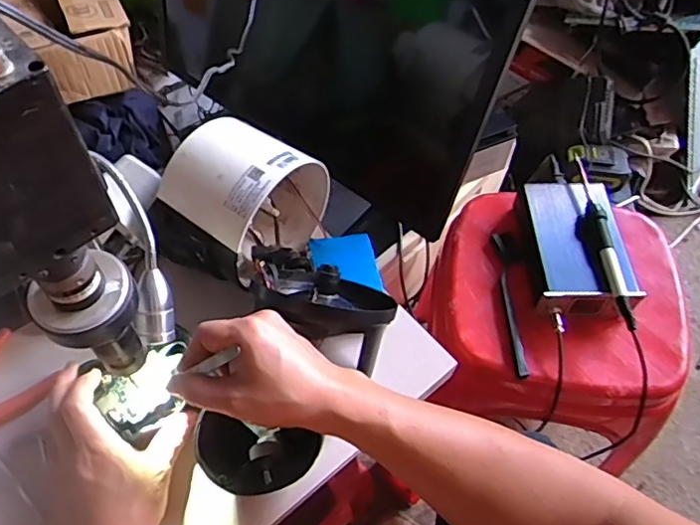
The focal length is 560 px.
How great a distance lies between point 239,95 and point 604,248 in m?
0.898

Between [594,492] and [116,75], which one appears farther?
[116,75]

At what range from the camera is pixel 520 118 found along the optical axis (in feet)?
4.189

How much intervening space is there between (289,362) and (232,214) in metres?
0.152

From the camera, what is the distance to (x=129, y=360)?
39.1 cm

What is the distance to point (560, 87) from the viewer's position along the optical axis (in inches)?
42.51

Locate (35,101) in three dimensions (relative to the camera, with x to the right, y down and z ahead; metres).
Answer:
(-0.114, -0.058, 0.203)

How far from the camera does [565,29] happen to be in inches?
44.94

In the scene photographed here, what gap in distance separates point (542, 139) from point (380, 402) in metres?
0.975

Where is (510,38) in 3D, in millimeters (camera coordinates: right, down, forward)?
(144, -201, 506)

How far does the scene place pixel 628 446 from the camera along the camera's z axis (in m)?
0.637

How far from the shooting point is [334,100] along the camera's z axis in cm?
139.0

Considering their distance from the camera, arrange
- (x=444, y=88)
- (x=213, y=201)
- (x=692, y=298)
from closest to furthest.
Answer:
1. (x=213, y=201)
2. (x=444, y=88)
3. (x=692, y=298)

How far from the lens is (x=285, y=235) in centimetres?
60.8

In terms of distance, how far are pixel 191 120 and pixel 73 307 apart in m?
0.959

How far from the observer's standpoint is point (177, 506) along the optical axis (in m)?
0.455

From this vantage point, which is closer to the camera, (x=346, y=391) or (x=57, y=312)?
(x=57, y=312)

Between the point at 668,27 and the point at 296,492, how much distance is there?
3.408 ft

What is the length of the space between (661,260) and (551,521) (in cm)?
39.1

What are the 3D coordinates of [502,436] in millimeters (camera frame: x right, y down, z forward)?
(112, 127, 413)

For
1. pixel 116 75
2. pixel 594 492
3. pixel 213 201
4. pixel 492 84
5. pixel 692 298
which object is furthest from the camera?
pixel 692 298

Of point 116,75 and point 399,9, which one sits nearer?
point 116,75

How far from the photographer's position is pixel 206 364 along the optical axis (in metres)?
0.417
